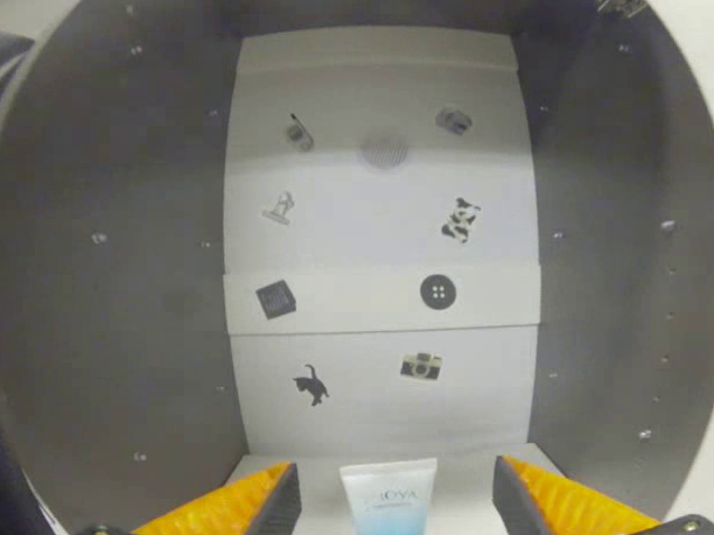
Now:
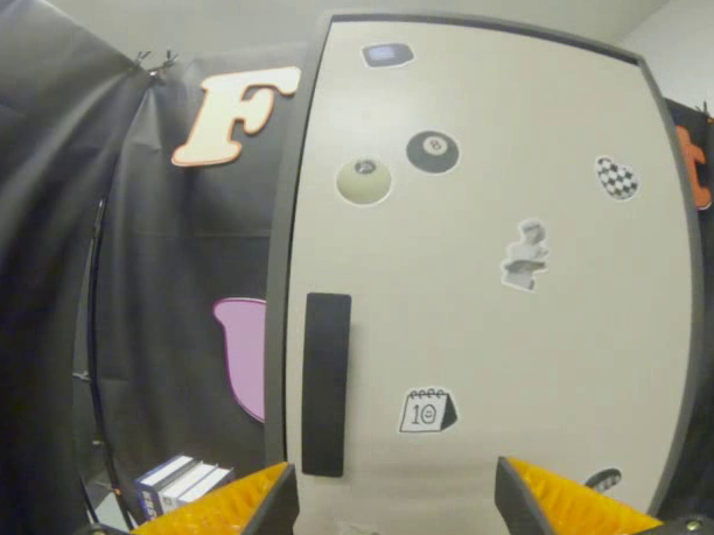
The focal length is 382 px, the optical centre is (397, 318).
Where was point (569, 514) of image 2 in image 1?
on the gripper
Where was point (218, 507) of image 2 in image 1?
on the gripper
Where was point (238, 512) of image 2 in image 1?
on the gripper
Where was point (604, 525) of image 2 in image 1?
on the gripper
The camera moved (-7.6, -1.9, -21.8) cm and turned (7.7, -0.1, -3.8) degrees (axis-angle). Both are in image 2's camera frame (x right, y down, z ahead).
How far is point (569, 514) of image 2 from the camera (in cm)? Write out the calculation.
Same point in image 1: it moves with the camera, so can't triangulate
Depth by eye ≈ 9.8 cm
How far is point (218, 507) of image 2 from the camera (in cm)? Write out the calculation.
Same point in image 1: it moves with the camera, so can't triangulate
Depth by eye ≈ 10.3 cm
